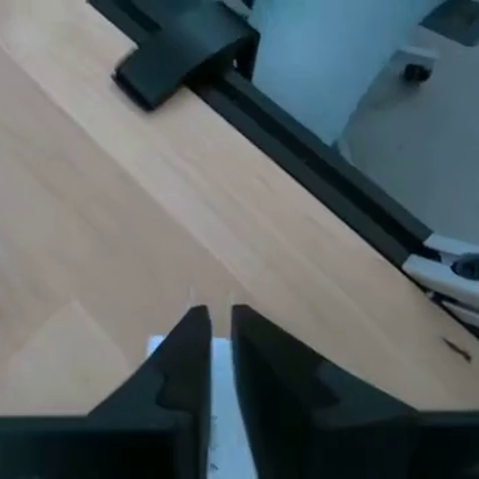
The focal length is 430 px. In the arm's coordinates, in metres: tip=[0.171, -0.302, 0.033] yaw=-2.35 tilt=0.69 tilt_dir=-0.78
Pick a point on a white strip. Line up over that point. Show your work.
White strip: pixel (222, 391)
Spot straight below the gripper: (207, 338)
Error right in the image ≈ 0.003 m
Error up in the image ≈ -0.018 m
Image right, in the arm's axes = (cos(yaw), sin(yaw)) = (cos(-2.35), sin(-2.35)) = (-0.703, -0.711)
Image up, in the arm's axes = (-sin(yaw), cos(yaw)) = (0.711, -0.703)
Move = error right * image right + error up * image up = 0.003 * (-0.703, -0.711) + (-0.018) * (0.711, -0.703) = (-0.015, 0.011) m
New position = tip + move = (0.171, -0.302) + (-0.015, 0.011) = (0.156, -0.291) m
Distance to move = sqrt((-0.015)^2 + 0.011^2) = 0.019 m
Lined up already (within 0.02 m)? 0.019 < 0.02, so yes
